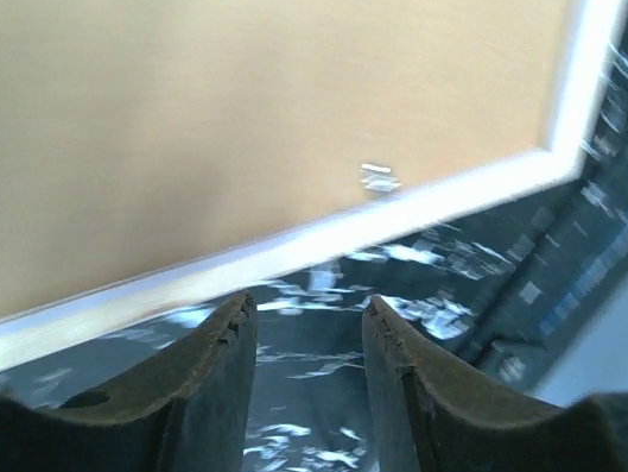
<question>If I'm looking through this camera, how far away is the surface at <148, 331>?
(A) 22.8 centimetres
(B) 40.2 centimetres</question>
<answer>A</answer>
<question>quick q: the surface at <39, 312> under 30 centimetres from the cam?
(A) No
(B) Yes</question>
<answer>B</answer>
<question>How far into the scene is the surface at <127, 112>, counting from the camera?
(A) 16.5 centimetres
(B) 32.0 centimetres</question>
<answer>A</answer>
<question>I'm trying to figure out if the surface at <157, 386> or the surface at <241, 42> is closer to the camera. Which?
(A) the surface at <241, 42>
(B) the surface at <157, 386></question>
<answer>B</answer>
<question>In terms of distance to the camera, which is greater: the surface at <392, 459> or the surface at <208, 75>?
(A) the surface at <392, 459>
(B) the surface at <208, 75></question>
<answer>B</answer>
